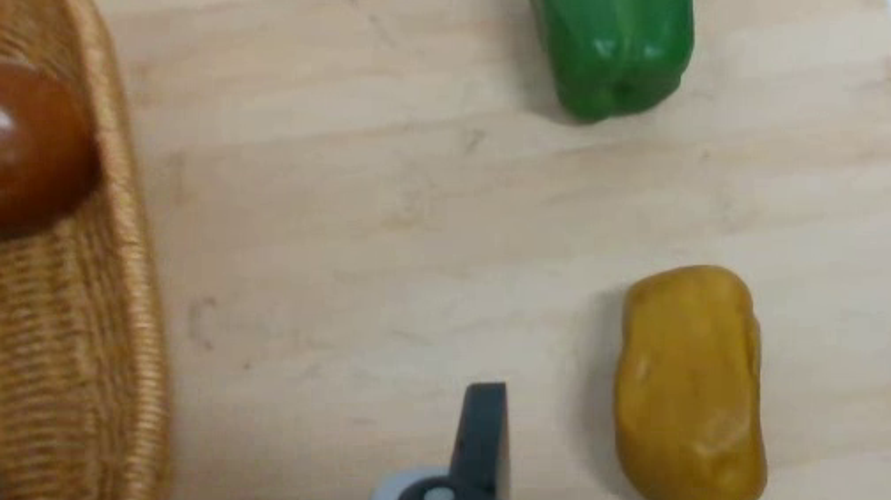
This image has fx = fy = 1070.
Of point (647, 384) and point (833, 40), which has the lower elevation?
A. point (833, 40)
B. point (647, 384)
A
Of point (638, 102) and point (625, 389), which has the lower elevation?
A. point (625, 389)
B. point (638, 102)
B
